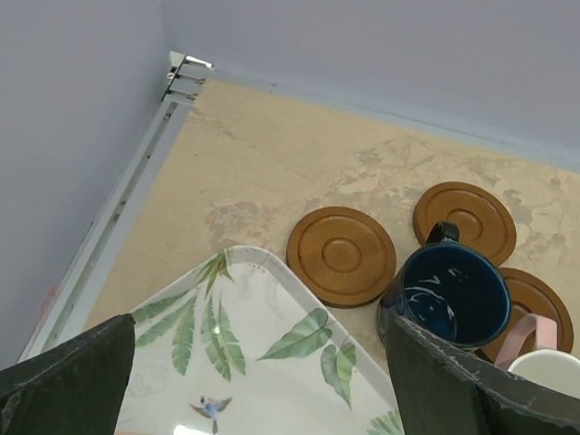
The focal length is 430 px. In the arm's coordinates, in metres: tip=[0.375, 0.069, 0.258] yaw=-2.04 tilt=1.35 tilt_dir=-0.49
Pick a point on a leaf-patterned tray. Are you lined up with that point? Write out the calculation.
Leaf-patterned tray: pixel (254, 393)
Going straight down, the gripper lands at: (248, 423)
Offset right in the picture ≈ 0.005 m
Offset up in the picture ≈ 0.024 m
Picture right, in the arm's axes = (cos(yaw), sin(yaw)) = (cos(-2.04), sin(-2.04)) = (-0.452, -0.892)
Picture up, in the arm's axes = (-sin(yaw), cos(yaw)) = (0.892, -0.452)
Move = offset right × picture right + offset up × picture up = 0.005 × (-0.452, -0.892) + 0.024 × (0.892, -0.452) = (0.019, -0.015) m
Goal = tip + move = (0.375, 0.069) + (0.019, -0.015) = (0.394, 0.054) m
Distance to move = √(0.019² + (-0.015)²) = 0.024 m
Lined up (within 0.02 m)? 0.024 ≥ 0.02, so no
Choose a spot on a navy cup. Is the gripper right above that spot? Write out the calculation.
Navy cup: pixel (447, 289)
Going straight down, the gripper lands at: (248, 423)
Offset right in the picture ≈ 0.175 m
Offset up in the picture ≈ 0.109 m
Picture right, in the arm's axes = (cos(yaw), sin(yaw)) = (cos(-2.04), sin(-2.04)) = (-0.452, -0.892)
Picture up, in the arm's axes = (-sin(yaw), cos(yaw)) = (0.892, -0.452)
Move = offset right × picture right + offset up × picture up = 0.175 × (-0.452, -0.892) + 0.109 × (0.892, -0.452) = (0.018, -0.205) m
Goal = tip + move = (0.375, 0.069) + (0.018, -0.205) = (0.393, -0.136) m
Distance to move = √(0.018² + (-0.205)²) = 0.206 m
Lined up (within 0.02 m)? 0.206 ≥ 0.02, so no
